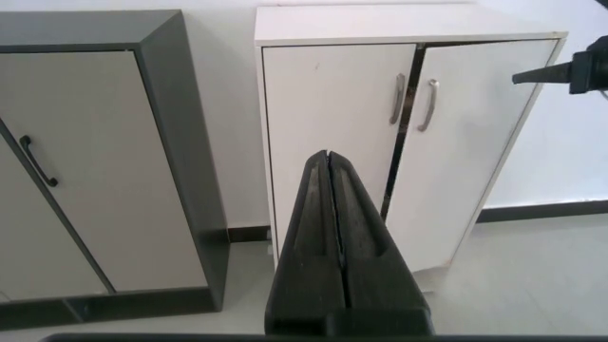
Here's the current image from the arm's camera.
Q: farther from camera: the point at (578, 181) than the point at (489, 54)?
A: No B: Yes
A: B
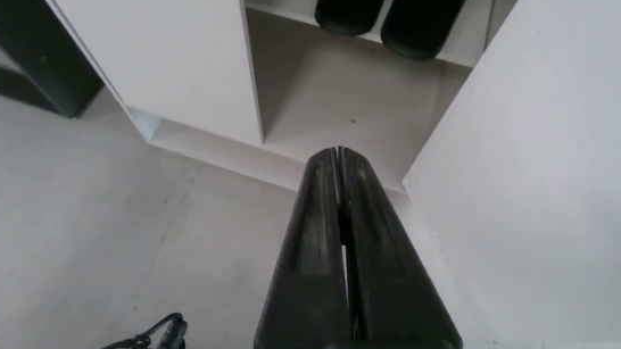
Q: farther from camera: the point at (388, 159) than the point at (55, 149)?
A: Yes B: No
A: B
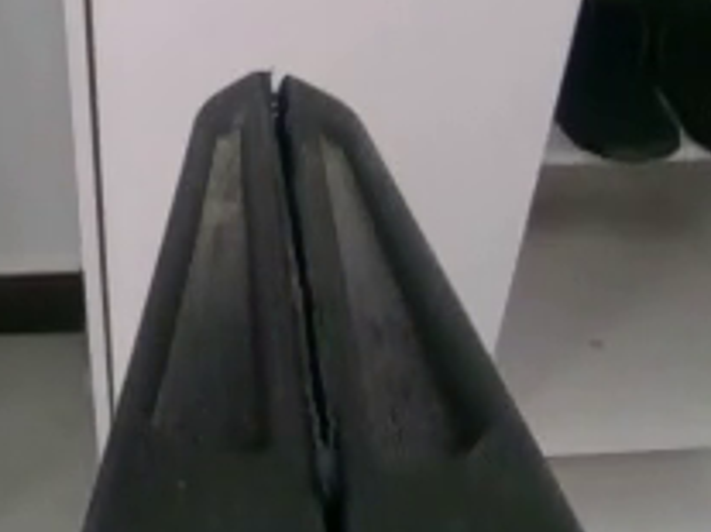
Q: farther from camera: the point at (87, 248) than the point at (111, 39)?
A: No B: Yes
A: B
